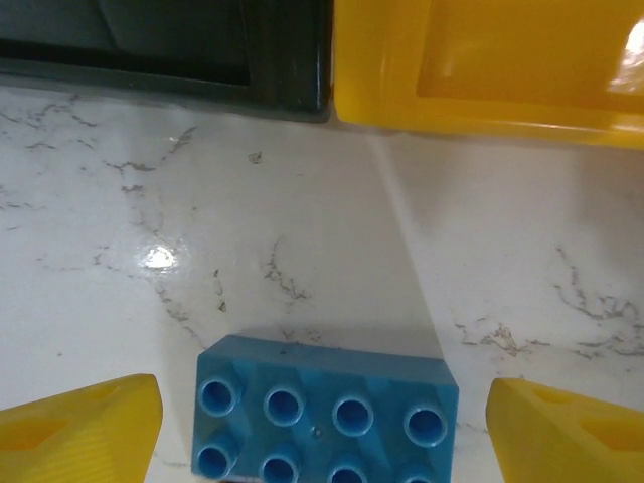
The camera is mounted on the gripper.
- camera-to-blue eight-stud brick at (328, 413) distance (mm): 91
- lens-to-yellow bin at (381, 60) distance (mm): 67
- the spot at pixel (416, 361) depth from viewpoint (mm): 106
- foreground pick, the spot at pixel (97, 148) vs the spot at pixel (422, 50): spot at pixel (422, 50)
